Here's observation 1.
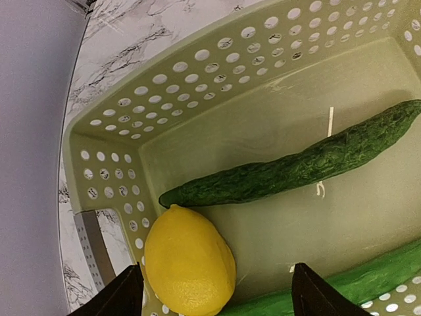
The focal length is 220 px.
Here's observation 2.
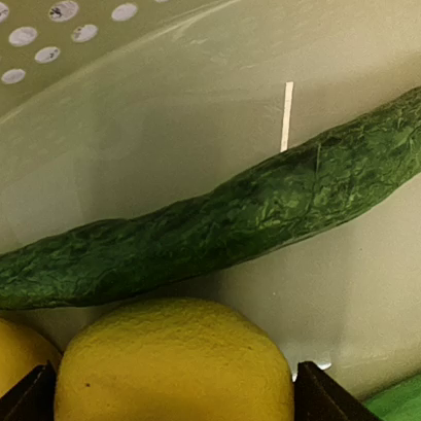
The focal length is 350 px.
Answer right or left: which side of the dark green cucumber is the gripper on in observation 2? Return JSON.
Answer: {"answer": "left"}
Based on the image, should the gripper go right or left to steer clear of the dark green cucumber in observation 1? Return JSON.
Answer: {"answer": "left"}
